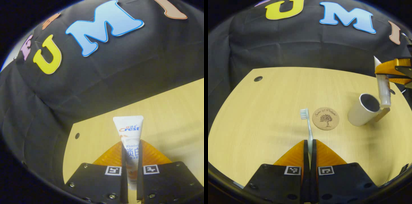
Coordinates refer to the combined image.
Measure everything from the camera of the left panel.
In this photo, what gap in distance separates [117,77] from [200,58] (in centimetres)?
50.1

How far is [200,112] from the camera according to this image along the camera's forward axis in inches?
6.94

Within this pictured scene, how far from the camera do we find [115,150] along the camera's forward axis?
109mm

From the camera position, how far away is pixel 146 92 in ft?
1.513

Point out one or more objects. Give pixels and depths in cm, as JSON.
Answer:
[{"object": "white toothpaste tube", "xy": [129, 133], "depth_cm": 11.8}]

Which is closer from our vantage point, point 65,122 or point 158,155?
point 158,155

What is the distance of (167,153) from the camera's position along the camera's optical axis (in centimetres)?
18.7

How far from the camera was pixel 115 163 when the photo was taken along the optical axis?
0.078 metres

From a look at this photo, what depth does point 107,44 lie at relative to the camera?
34.6cm

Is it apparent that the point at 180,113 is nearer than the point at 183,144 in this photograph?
No

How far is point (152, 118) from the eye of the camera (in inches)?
12.78

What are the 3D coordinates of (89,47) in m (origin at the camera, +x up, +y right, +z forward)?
(0.303, -0.088, 0.377)

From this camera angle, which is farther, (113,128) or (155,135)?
(113,128)

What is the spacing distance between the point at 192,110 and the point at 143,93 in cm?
29.7

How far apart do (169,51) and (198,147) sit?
18.12 inches

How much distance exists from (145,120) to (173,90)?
8.92 inches

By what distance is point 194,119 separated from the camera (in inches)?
7.17

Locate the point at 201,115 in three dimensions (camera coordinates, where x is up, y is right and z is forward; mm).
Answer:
(-55, 333, 163)
